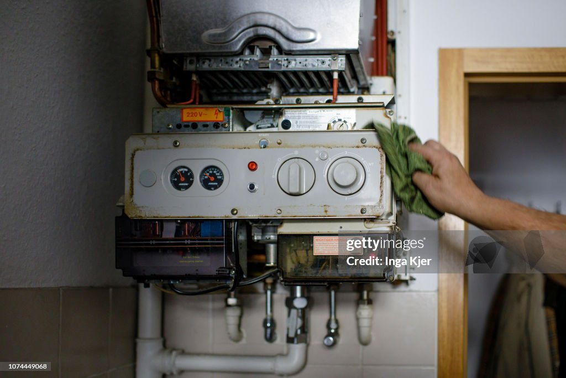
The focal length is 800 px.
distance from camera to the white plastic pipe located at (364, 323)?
The white plastic pipe located at (364, 323) is at a depth of 1.40m.

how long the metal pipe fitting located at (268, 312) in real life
At full length, the metal pipe fitting located at (268, 312) measures close to 0.11m.

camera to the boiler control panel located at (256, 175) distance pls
The depth at the boiler control panel located at (256, 175) is 1.12m.

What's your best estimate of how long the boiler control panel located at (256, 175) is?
The estimate for the length of the boiler control panel located at (256, 175) is 0.37m.

